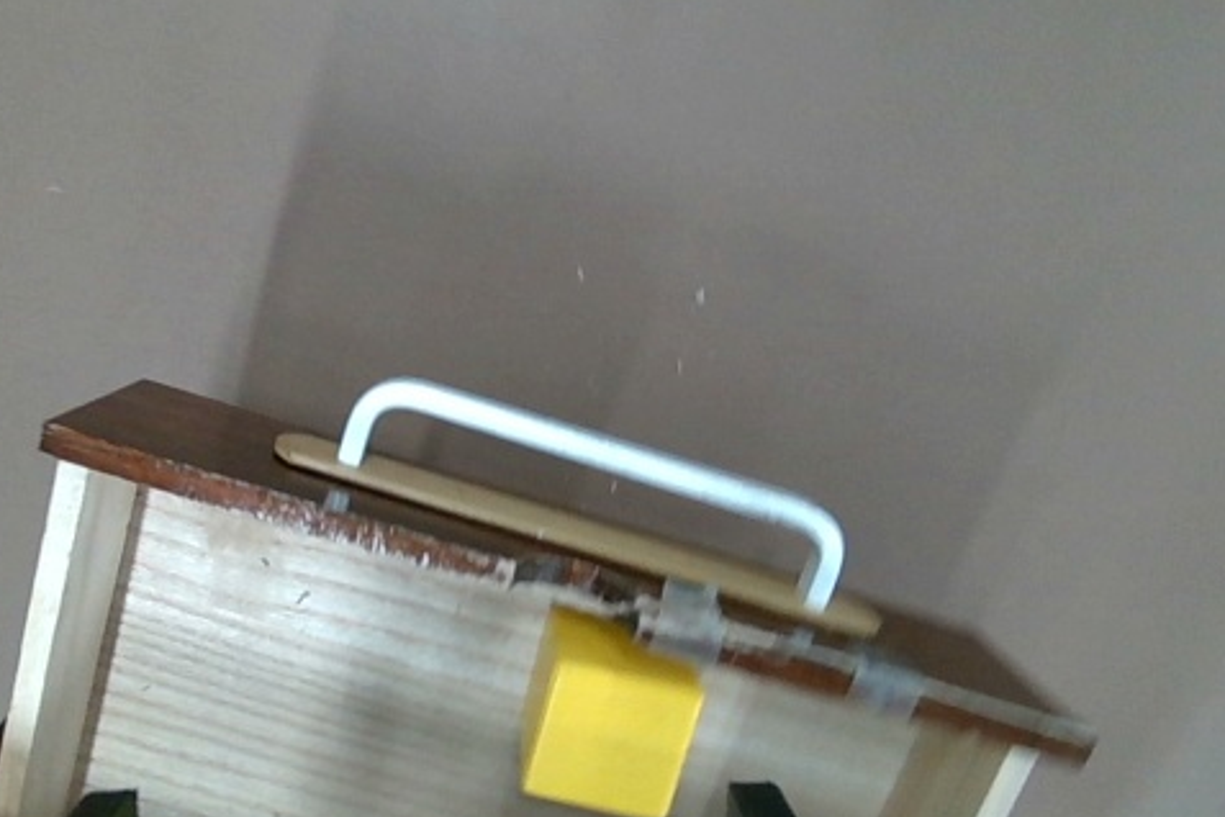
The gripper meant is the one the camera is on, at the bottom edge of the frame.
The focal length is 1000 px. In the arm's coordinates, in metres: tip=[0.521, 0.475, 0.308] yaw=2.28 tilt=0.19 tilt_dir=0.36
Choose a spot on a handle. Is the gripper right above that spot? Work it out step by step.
Handle: pixel (594, 450)
Going straight down, the gripper lands at: (514, 380)
Offset right in the picture: about 0.031 m
Offset up in the picture: about 0.012 m, after correcting for the viewing angle (in raw pixels, the point is below the landing spot)
Picture right, in the arm's axes = (cos(yaw), sin(yaw)) = (cos(2.28), sin(2.28)) = (-0.651, 0.759)
Picture up, in the arm's axes = (-sin(yaw), cos(yaw)) = (-0.759, -0.651)
Move = offset right * picture right + offset up * picture up = 0.031 * (-0.651, 0.759) + 0.012 * (-0.759, -0.651) = (-0.029, 0.016) m
New position = tip + move = (0.521, 0.475) + (-0.029, 0.016) = (0.492, 0.491) m
Length of the move = sqrt((-0.029)^2 + 0.016^2) = 0.033 m
Lined up (within 0.02 m)? 0.033 >= 0.02, so no
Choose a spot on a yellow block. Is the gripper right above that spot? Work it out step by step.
Yellow block: pixel (612, 707)
Going straight down, the gripper lands at: (514, 380)
Offset right in the picture: about 0.037 m
Offset up in the picture: about -0.067 m
Picture right, in the arm's axes = (cos(yaw), sin(yaw)) = (cos(2.28), sin(2.28)) = (-0.651, 0.759)
Picture up, in the arm's axes = (-sin(yaw), cos(yaw)) = (-0.759, -0.651)
Move = offset right * picture right + offset up * picture up = 0.037 * (-0.651, 0.759) + (-0.067) * (-0.759, -0.651) = (0.027, 0.072) m
New position = tip + move = (0.521, 0.475) + (0.027, 0.072) = (0.548, 0.547) m
Length of the move = sqrt(0.027^2 + 0.072^2) = 0.077 m
Lined up (within 0.02 m)? 0.077 >= 0.02, so no
